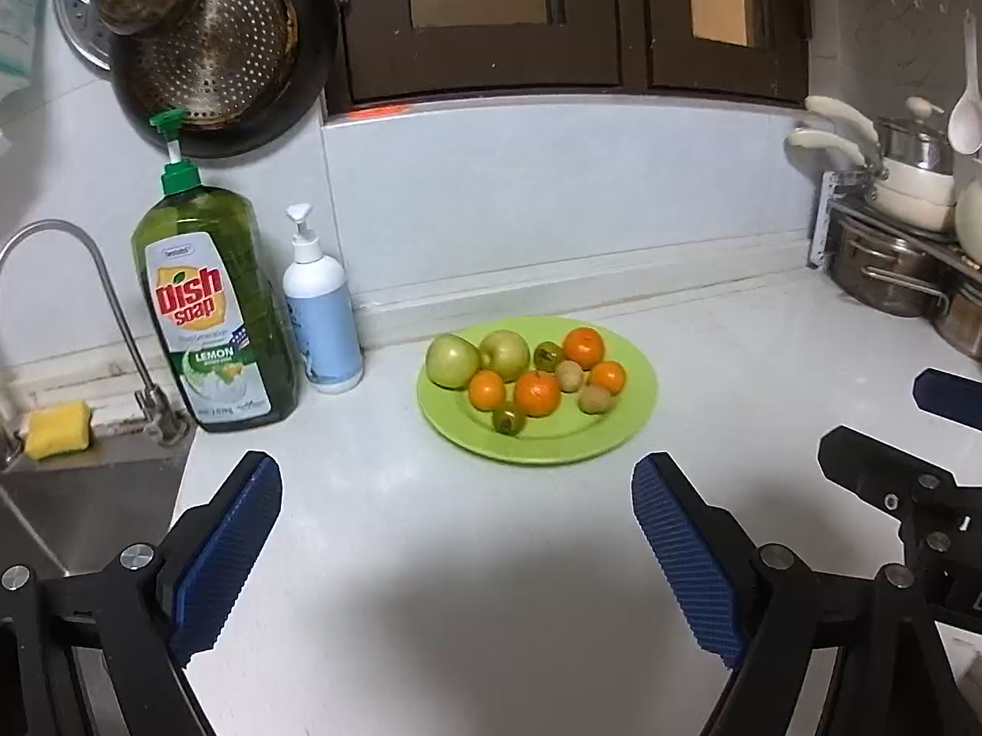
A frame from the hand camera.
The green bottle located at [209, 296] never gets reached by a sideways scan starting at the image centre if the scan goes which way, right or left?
right

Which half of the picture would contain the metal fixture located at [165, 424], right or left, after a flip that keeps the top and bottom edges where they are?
right

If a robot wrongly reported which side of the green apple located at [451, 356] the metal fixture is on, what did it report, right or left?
right

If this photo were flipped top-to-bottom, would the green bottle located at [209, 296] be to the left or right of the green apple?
left

